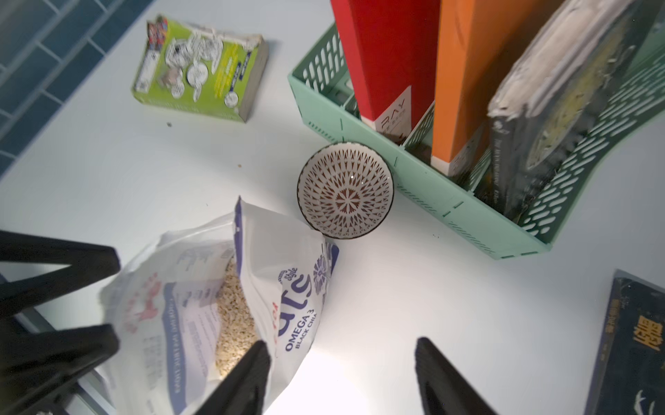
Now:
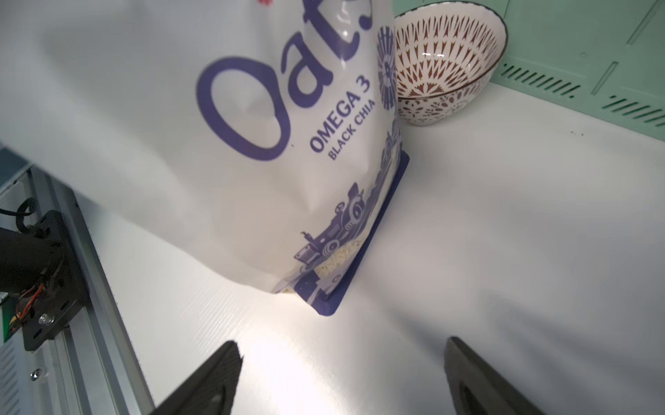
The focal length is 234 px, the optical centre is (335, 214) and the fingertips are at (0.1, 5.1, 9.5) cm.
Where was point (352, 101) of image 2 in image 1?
[305, 319]
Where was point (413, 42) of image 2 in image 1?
[337, 161]
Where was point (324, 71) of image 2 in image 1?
[289, 315]
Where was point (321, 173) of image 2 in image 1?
[292, 354]
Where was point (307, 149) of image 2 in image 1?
[285, 351]
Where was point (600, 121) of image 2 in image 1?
[447, 229]
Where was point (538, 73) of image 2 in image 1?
[416, 197]
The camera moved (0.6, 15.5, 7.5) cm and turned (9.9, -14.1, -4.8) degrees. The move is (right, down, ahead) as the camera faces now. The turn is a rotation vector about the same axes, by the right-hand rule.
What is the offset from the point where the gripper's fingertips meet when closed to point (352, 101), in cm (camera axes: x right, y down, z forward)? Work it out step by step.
Same point in image 1: (305, 319)
Lens distortion: small, but non-square pixels can throw off triangulation
Estimated depth ≈ 10.1 cm
Right of the camera ≈ 0.7 cm
Down from the camera ≈ -4.6 cm
From the fingertips = (right, down, depth) - fingertips = (0.7, -4.6, 10.1) - (0.1, 5.1, 9.5) = (0.6, -9.7, 0.6) cm
Between the fingers? no
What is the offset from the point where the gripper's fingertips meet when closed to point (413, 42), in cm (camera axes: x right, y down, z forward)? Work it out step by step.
Same point in image 1: (337, 161)
Lens distortion: small
With the camera's turn undone = (337, 161) rotated by (-9.9, 14.1, 4.8) degrees = (398, 204)
Shift in y = 204 - 42 = 162 px
Pixels from centre = 204 - 214 = -10 px
Depth = (focal length * move down - pixels from centre * move ahead) / shift = (234 * 15.5 - (-10) * 7.5) / 162 = (3627 - (-75)) / 162 = 3702 / 162 = 22.9 cm
Right of the camera ≈ 7.6 cm
Down from the camera ≈ -15.9 cm
From the fingertips = (right, down, depth) - fingertips = (7.6, -15.9, 22.9) - (0.1, 5.1, 9.5) = (7.5, -21.0, 13.4) cm
Between the fingers? no
